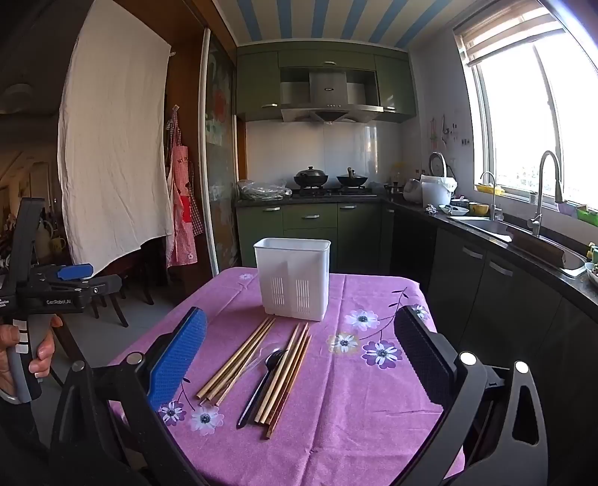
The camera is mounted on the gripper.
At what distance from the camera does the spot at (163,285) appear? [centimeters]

214.2 cm.

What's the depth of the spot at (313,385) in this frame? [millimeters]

299 mm.

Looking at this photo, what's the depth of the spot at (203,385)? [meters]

0.293 m.

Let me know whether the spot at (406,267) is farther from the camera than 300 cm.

No.

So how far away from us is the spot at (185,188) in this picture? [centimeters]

129.4 cm.

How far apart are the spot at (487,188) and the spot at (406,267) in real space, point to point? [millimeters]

822 mm.

